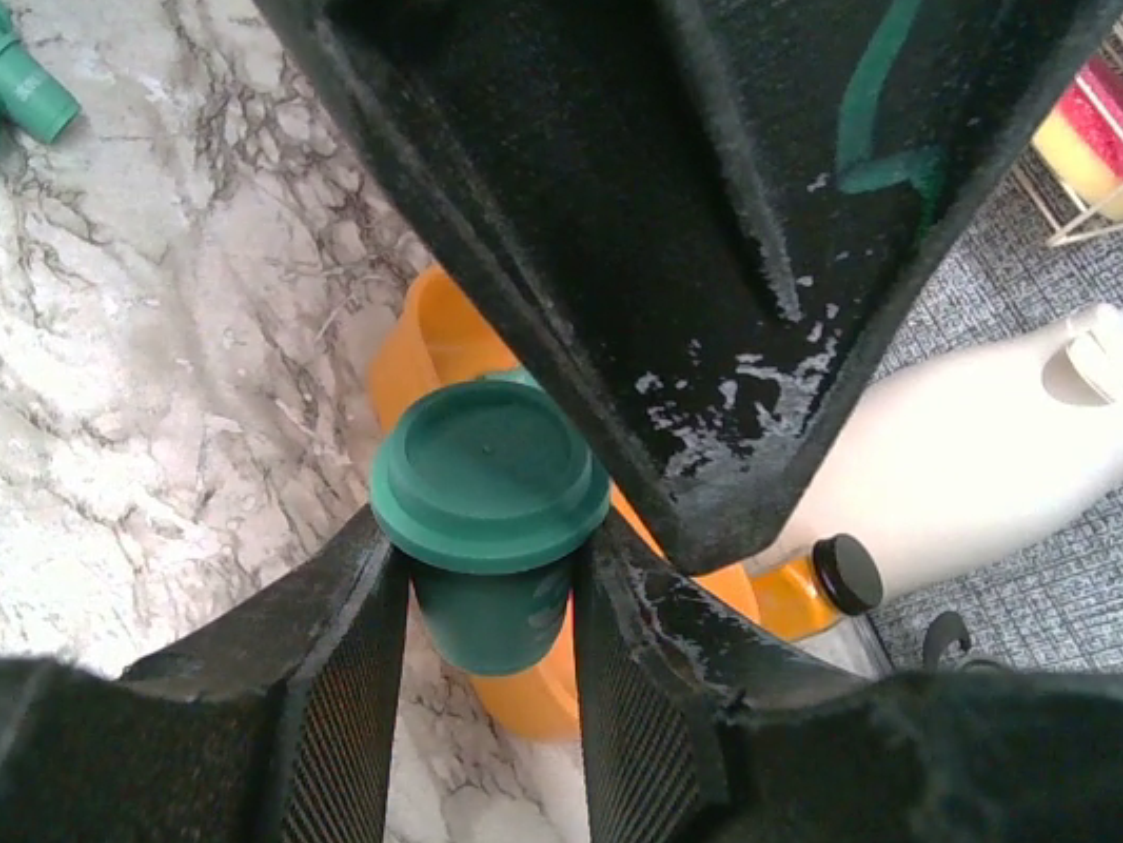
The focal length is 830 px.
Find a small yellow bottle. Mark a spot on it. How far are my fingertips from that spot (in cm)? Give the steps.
Where the fingertips would meet: pixel (472, 518), depth ≈ 14.9 cm
Small yellow bottle: pixel (824, 586), depth ≈ 43.4 cm
Ahead = object depth - fingertip depth = 43.4 - 14.9 = 28.5 cm
Right of the fingertips ≈ 17.5 cm
Down from the fingertips ≈ 7.1 cm
Total distance = √(ahead² + right² + down²) = √(28.5² + 17.5² + 7.1²) = 34.2 cm
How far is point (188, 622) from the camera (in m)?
0.323
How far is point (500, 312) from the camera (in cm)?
7.5
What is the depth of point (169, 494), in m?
0.343
